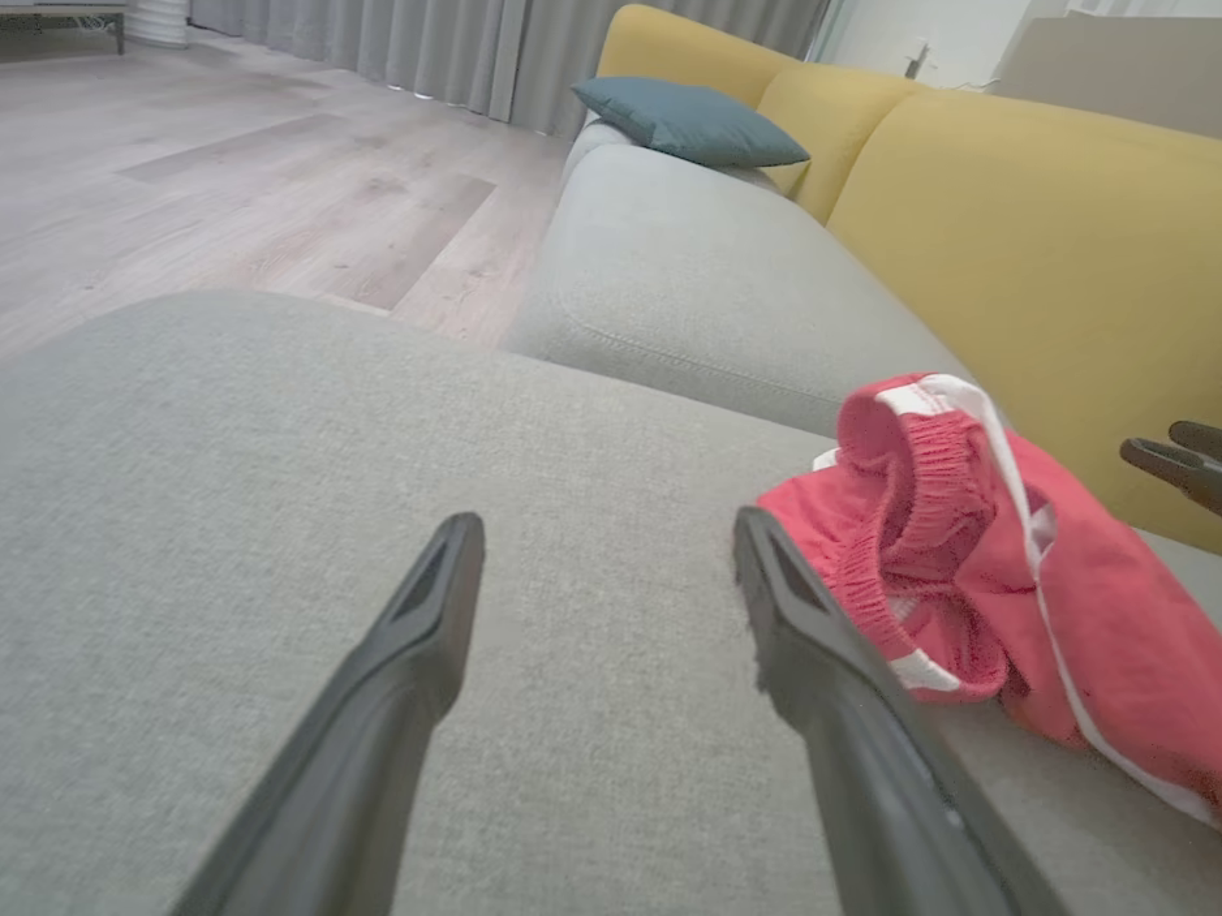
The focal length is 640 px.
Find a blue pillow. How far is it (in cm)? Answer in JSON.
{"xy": [689, 121], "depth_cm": 151.1}
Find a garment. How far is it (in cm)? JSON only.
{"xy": [1022, 602], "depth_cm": 22.6}
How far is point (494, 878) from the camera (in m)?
0.164
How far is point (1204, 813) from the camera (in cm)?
22.3
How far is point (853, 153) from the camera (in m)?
1.494
